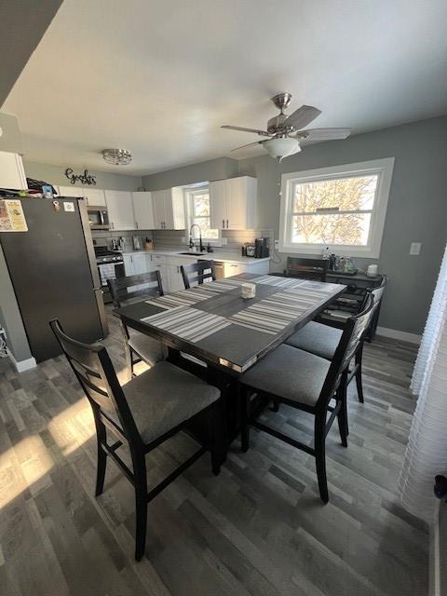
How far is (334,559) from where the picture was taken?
1.04 metres

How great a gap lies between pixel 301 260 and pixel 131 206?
12.3ft

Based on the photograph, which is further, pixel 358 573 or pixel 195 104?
pixel 195 104

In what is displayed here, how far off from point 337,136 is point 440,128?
1354mm

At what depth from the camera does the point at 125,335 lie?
1.82 metres

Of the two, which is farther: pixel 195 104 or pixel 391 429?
pixel 195 104

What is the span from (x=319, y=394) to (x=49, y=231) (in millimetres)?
2856

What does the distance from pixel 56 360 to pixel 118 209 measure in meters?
3.23

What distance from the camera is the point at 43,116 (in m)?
2.18

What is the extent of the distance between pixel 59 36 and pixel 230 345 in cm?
187

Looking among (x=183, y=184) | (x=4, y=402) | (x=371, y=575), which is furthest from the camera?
(x=183, y=184)

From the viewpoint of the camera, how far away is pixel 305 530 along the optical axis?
1142mm

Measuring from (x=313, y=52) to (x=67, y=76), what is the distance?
1622 mm

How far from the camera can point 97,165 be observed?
4102 mm

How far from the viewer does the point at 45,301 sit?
8.31 ft

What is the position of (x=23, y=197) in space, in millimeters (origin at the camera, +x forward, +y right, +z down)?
(2254, -1900, -952)

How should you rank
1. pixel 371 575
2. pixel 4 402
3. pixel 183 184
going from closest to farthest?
pixel 371 575 → pixel 4 402 → pixel 183 184

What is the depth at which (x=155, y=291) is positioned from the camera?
7.00 feet

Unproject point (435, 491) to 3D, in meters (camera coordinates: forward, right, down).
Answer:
(0.92, 0.83, 0.75)

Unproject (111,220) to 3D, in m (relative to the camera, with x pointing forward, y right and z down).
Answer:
(4.63, -2.19, -1.52)

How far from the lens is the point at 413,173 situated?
2574 mm

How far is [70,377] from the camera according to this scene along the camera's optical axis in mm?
2336
